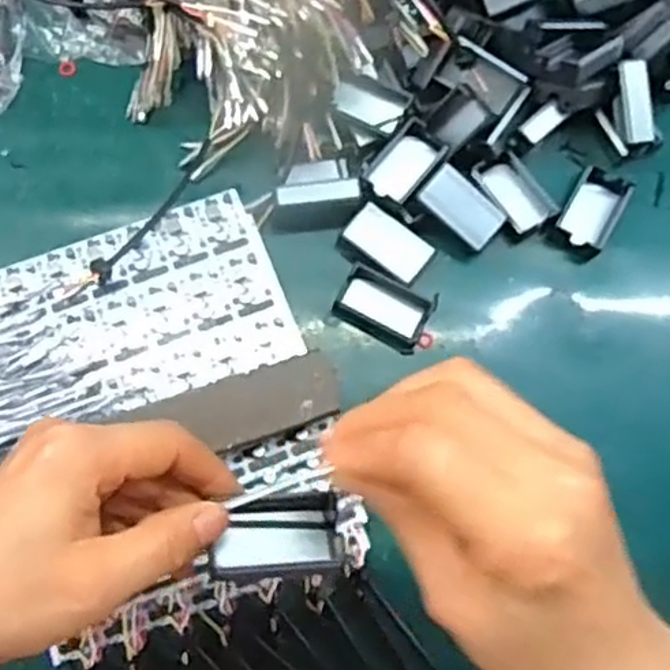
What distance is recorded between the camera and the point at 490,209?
19.76 inches

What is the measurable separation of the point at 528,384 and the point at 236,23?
0.874ft

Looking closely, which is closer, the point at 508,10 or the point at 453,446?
the point at 453,446

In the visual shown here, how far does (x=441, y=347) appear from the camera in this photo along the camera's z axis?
1.631 feet

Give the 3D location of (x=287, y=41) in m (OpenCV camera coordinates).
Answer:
(-0.028, -0.172, 0.463)

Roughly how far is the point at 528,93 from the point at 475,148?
0.159 feet

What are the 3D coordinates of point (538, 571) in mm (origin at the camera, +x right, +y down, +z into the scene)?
(57, 67, 255)

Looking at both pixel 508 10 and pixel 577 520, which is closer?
pixel 577 520

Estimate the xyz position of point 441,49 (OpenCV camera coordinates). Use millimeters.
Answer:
(64, -178, 504)

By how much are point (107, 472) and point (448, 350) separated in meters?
0.259

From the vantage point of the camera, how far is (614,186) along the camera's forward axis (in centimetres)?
52.2

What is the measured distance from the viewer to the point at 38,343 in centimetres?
42.3

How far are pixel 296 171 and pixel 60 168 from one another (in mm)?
153

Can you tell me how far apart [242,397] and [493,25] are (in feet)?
0.916

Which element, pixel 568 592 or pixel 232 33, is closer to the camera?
pixel 568 592

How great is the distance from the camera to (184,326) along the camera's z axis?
453mm

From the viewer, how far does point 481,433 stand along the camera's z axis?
281 millimetres

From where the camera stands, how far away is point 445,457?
0.268 metres

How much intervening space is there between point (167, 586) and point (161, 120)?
0.288 m

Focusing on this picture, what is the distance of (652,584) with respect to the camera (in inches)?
18.13

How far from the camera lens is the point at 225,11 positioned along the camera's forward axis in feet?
1.508
